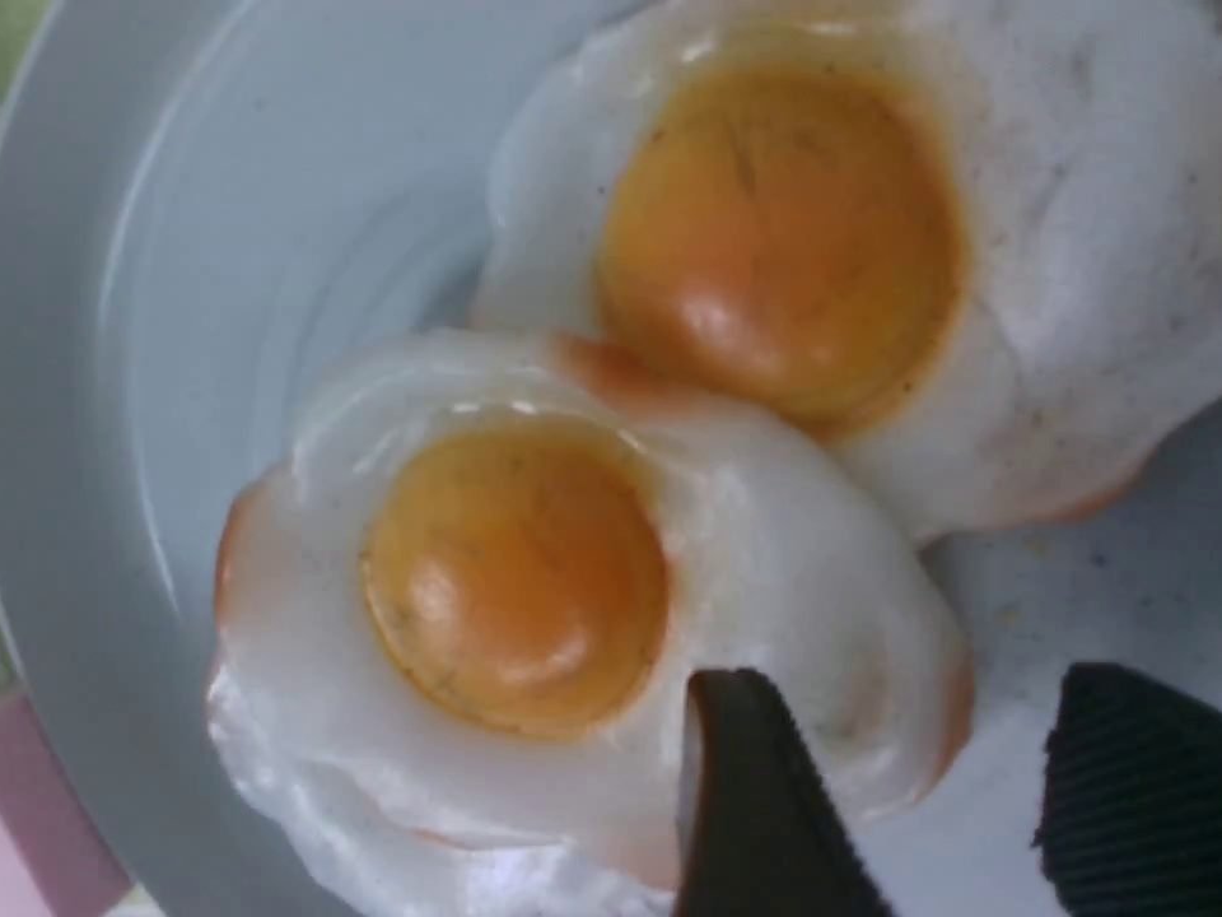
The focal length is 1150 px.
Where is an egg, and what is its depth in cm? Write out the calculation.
Pixel: (540, 533)
Edge pixels: (217, 623), (956, 623)
Apparent size = 956 - 217 = 739 px
Physical size ≈ 8.8 cm
Depth = focal length · physical size / apparent size = 1150 · 8.8 / 739 = 13.7 cm
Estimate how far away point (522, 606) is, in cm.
13.1
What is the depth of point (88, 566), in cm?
17.7
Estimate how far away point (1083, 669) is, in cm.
11.5
